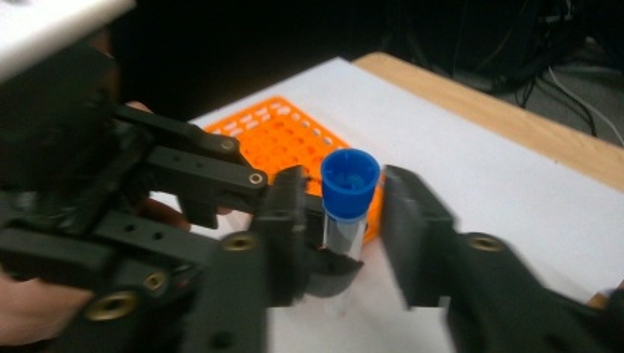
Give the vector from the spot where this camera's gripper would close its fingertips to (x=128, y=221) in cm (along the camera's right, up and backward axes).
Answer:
(-7.4, -1.0, -0.1)

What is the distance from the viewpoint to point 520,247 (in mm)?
282

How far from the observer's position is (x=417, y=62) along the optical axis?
4.951ft

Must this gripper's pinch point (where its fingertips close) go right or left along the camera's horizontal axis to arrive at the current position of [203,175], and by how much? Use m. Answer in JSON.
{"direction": "left", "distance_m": 0.053}

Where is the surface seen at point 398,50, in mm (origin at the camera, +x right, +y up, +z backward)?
(416, 602, -1530)

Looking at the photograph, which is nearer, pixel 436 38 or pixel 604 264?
pixel 604 264

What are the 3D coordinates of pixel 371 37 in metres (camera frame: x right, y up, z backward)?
(0.294, 0.677, -1.557)

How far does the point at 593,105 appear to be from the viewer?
1369mm

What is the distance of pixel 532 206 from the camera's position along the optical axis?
12.26 inches

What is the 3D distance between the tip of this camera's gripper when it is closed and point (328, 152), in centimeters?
22.9

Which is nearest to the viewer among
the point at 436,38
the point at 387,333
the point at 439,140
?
the point at 387,333

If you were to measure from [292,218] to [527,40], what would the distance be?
1637 mm

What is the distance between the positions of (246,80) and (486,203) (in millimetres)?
989

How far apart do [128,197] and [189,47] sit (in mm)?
951

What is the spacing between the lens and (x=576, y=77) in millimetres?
1533

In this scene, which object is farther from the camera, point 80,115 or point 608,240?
point 608,240

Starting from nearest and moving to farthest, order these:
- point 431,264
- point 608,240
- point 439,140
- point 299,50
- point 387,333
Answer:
point 431,264
point 387,333
point 608,240
point 439,140
point 299,50

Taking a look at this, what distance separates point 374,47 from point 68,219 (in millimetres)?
1647

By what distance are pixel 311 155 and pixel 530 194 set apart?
0.742 ft

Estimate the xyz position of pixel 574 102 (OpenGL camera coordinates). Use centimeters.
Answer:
(116.4, 32.7, -140.3)

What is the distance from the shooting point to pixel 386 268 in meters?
0.29

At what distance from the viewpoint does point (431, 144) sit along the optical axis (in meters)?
0.40

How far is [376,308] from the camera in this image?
0.26 meters

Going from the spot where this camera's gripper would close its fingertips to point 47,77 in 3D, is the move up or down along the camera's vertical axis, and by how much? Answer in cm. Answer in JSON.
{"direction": "up", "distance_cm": 3.9}

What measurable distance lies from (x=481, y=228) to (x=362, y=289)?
0.423ft

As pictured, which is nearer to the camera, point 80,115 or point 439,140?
point 80,115

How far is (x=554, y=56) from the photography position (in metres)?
1.56
